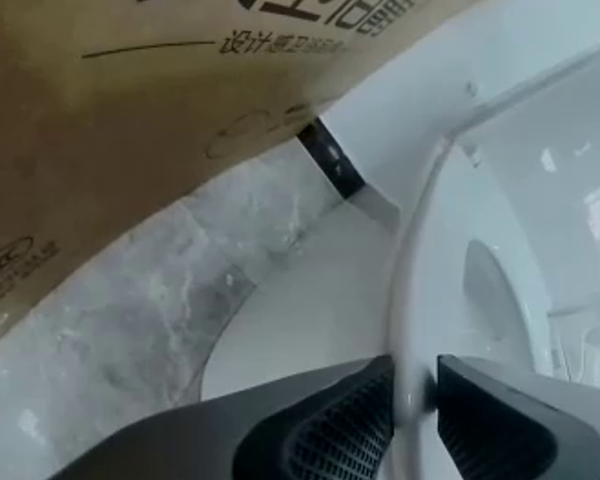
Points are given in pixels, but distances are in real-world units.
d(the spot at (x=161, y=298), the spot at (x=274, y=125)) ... 33.6 centimetres
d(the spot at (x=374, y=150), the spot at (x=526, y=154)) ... 43.9 centimetres
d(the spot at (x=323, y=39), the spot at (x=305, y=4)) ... 8.6 centimetres
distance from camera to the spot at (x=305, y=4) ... 18.0 centimetres
